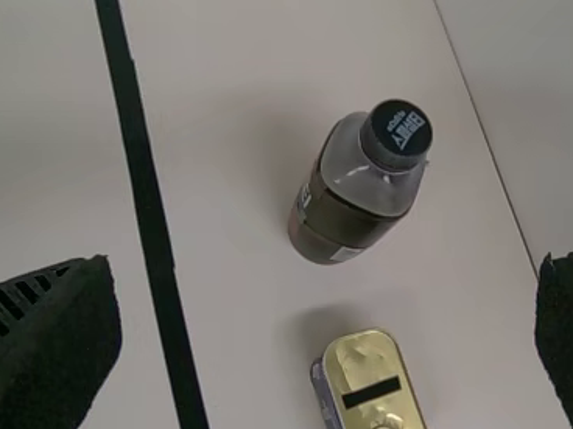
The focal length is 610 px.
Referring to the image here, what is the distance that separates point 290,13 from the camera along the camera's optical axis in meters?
0.573

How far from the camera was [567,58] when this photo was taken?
0.464 metres

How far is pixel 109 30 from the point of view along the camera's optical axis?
52.3 cm

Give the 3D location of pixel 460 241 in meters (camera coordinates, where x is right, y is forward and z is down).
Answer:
(0.151, 0.520, 0.024)

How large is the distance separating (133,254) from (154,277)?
23 millimetres

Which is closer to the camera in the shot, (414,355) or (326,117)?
(414,355)

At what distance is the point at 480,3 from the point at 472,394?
0.354 meters

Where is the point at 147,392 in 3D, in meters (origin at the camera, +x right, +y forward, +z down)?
(-0.092, 0.421, 0.119)

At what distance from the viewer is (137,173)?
0.480 meters

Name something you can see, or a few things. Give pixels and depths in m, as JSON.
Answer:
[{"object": "nearby bottle", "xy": [340, 213], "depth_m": 0.390}]

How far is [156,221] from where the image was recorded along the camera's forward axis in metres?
0.468

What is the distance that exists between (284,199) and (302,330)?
0.107m

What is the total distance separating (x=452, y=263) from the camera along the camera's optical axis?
1.674 ft

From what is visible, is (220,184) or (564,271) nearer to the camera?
(564,271)

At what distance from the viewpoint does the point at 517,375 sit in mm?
484

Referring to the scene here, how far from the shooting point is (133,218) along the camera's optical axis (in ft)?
1.528

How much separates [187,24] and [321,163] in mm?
232

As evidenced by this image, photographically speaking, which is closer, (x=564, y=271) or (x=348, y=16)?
(x=564, y=271)
